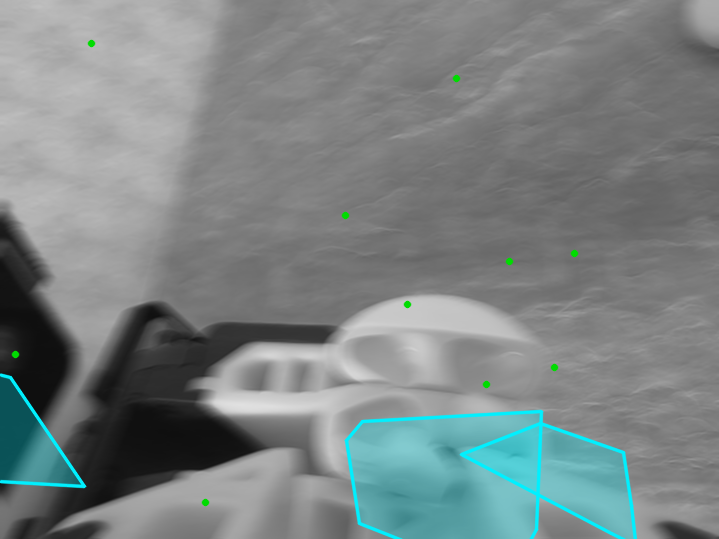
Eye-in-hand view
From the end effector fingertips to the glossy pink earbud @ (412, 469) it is 0.7 centimeters.
